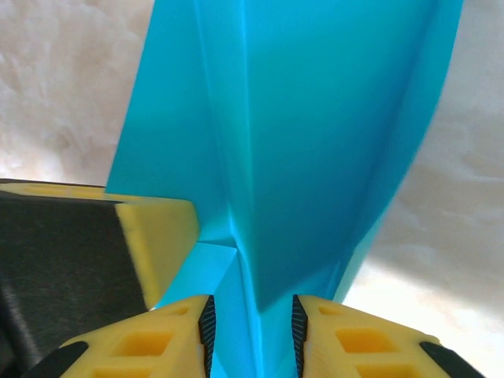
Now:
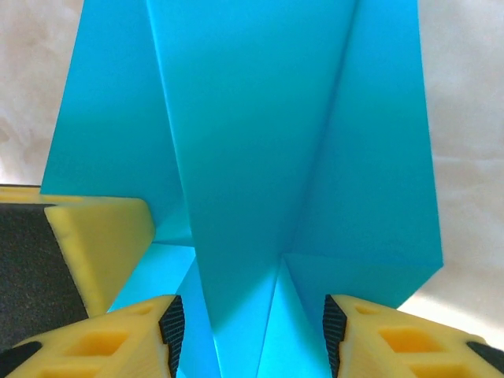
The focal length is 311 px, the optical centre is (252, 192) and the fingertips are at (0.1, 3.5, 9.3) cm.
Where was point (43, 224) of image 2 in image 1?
[113, 218]
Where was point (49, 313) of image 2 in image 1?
[115, 296]
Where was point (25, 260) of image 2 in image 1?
[97, 248]
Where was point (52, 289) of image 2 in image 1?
[118, 275]
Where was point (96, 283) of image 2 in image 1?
[153, 273]
